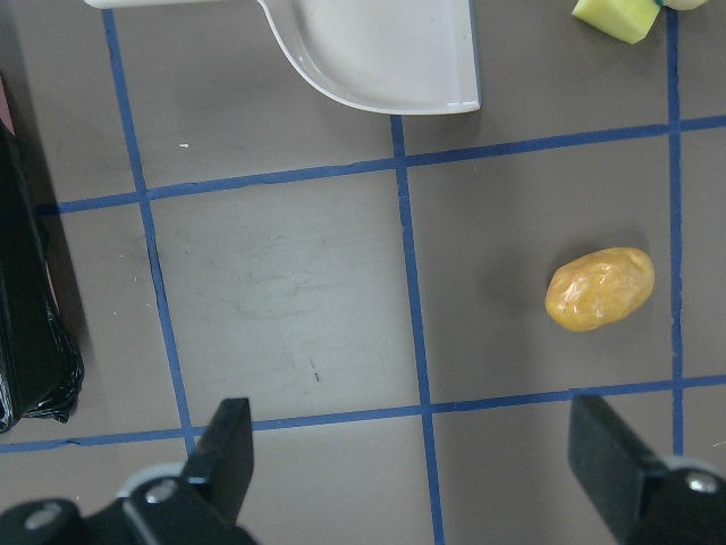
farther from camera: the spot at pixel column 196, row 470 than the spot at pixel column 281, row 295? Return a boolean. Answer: false
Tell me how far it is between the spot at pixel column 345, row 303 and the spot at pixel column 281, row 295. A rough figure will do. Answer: 6 cm
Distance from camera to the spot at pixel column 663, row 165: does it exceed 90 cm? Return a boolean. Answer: false
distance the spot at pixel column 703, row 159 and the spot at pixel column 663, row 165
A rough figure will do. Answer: 4 cm
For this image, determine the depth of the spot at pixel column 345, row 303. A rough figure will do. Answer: 50 cm
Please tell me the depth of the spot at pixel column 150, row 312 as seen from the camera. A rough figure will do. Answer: 51 cm
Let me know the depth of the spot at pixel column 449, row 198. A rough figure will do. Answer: 48 cm
